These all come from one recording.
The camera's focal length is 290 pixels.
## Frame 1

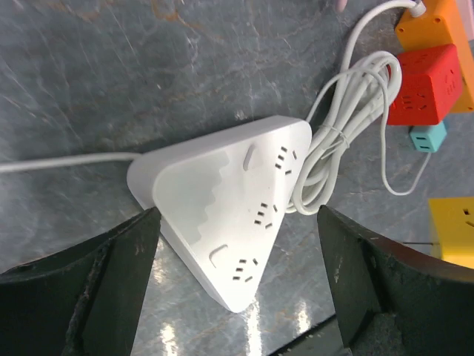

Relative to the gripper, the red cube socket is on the right.
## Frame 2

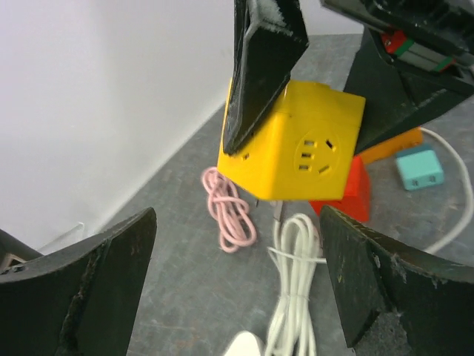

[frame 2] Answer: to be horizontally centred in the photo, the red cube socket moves left.
